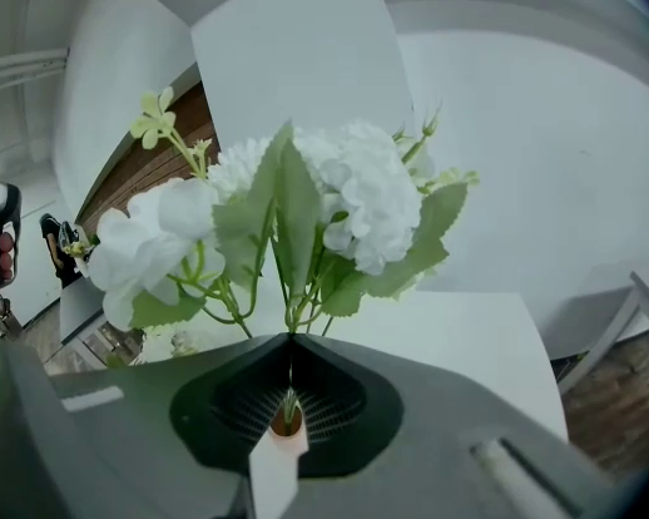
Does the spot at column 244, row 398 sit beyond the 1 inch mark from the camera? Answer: Yes.
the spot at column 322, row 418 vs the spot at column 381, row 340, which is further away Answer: spot at column 381, row 340
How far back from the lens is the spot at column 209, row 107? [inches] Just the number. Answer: 11.8
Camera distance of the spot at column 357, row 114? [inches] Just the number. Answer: 10.1
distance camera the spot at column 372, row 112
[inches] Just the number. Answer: 9.8
